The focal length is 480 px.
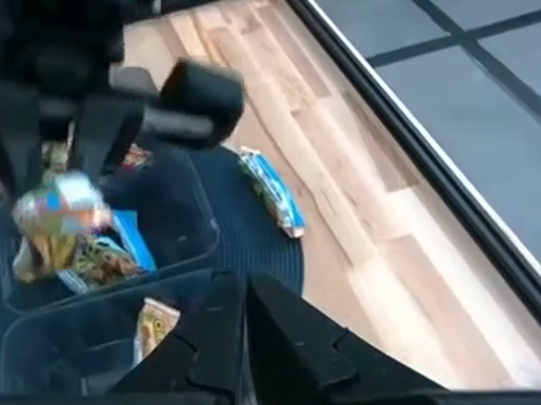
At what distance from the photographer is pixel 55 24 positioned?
0.708 ft

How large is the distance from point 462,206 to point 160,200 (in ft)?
1.055

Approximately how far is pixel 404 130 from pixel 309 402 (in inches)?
22.42

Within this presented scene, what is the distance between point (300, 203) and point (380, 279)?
12.0 centimetres

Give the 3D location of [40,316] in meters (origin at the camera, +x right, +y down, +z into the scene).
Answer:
(-0.188, 0.094, 0.376)

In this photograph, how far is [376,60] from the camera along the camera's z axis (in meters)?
2.057

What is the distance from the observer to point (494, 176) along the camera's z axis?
169.3 cm

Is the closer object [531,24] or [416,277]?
[416,277]

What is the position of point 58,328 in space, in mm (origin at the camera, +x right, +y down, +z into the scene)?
(-180, 107, 392)

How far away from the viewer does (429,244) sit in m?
0.524

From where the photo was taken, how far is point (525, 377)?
0.443 m

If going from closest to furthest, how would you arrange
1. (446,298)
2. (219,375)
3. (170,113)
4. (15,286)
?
1. (219,375)
2. (170,113)
3. (15,286)
4. (446,298)

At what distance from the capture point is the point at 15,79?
0.694 ft

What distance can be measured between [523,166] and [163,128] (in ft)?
5.609

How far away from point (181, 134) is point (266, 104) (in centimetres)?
39.0

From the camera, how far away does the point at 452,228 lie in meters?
0.536

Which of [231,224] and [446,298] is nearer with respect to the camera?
[446,298]

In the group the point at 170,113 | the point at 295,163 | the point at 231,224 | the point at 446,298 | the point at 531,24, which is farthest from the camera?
the point at 531,24

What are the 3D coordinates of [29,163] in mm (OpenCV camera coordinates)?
(-105, -17, 199)

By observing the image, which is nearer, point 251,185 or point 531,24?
point 251,185

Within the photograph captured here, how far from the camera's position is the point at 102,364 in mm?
431

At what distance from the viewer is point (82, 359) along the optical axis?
16.78 inches
